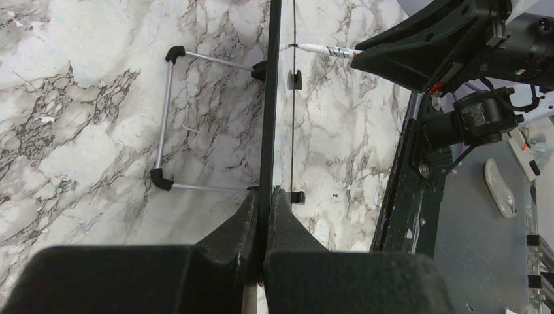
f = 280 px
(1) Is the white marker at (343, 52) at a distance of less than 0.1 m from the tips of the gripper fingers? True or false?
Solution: False
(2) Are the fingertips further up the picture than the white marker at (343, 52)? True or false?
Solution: False
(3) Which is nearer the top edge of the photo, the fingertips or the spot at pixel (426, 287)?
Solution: The fingertips
